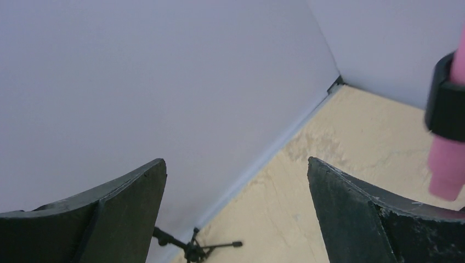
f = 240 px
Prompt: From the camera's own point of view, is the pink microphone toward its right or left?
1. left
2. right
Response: 2

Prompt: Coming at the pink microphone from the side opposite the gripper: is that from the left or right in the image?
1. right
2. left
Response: 1

